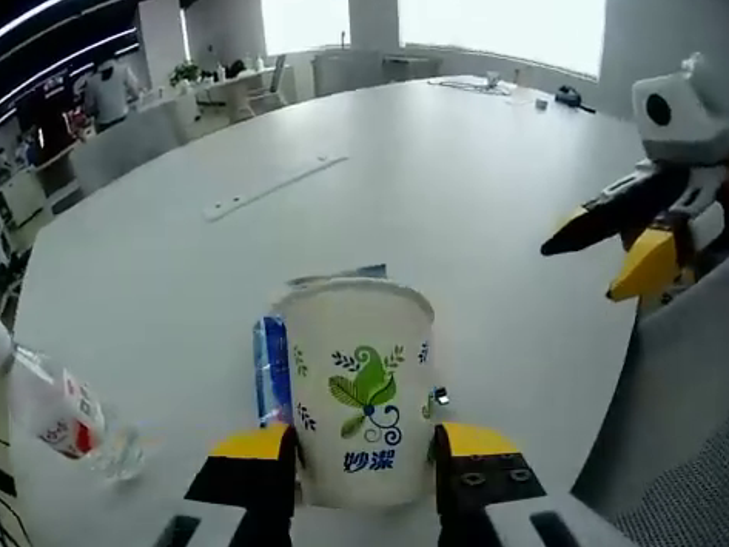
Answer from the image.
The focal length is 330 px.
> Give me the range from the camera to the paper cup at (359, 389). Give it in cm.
9.9
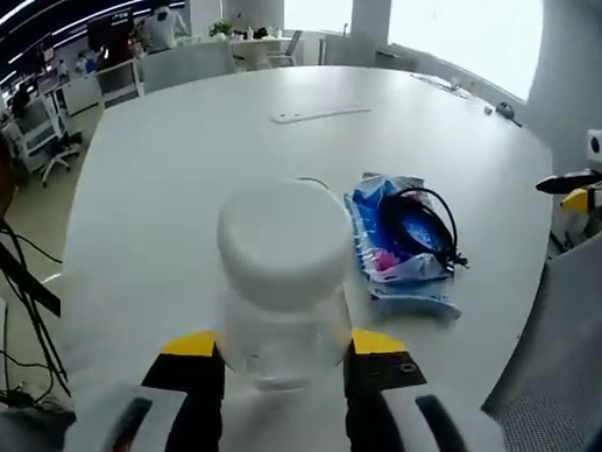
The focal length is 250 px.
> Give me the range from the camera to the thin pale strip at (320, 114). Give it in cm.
54.9
